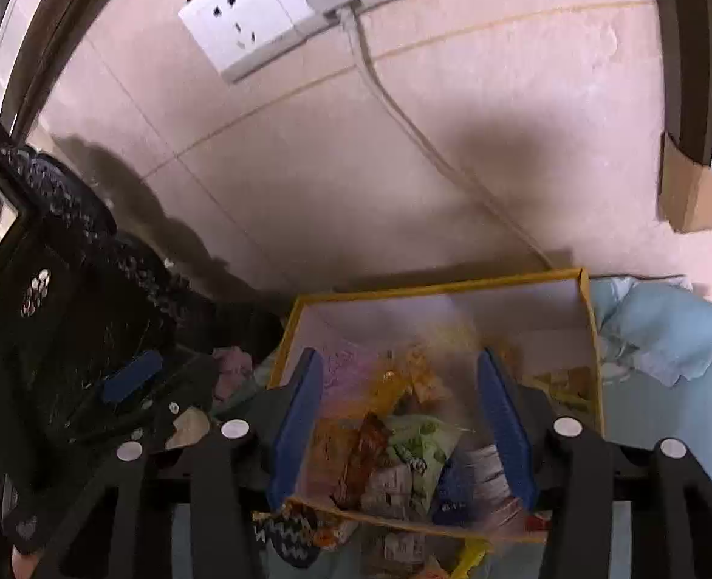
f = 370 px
Q1. Give me the direct distance from the surface at <619, 7> to the light blue cloth at <668, 327>. Use centimetres. Digits only.
A1. 31.7

Q2. What's farther from the viewpoint: the surface at <526, 376> or the surface at <485, 483>?
A2. surface at <526, 376>

Q3. Does the light blue cloth at <668, 327> appear deeper in the image than the surface at <619, 7>?
A3. yep

